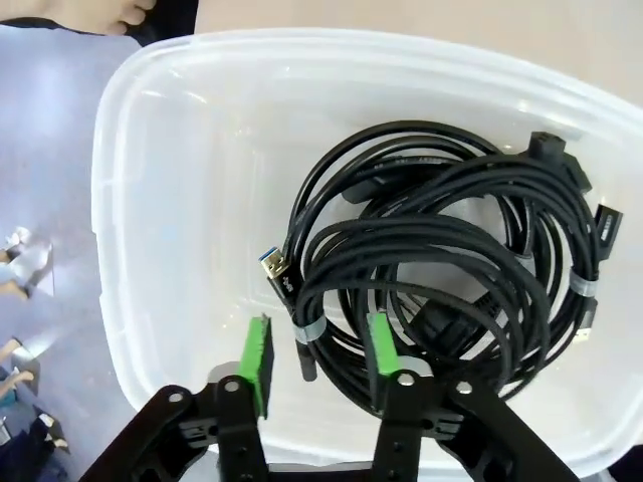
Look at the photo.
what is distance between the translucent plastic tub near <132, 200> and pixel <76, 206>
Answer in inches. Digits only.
58.1

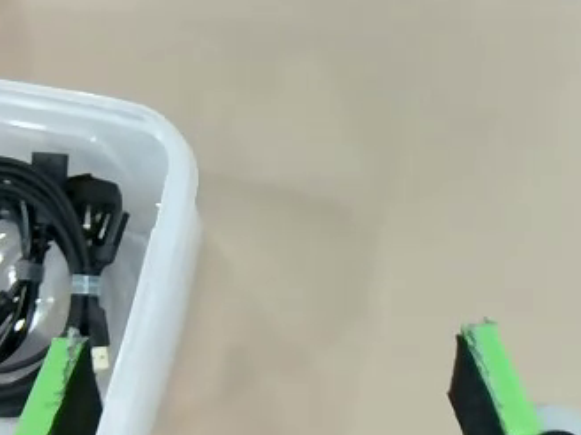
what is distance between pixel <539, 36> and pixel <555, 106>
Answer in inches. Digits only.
2.3

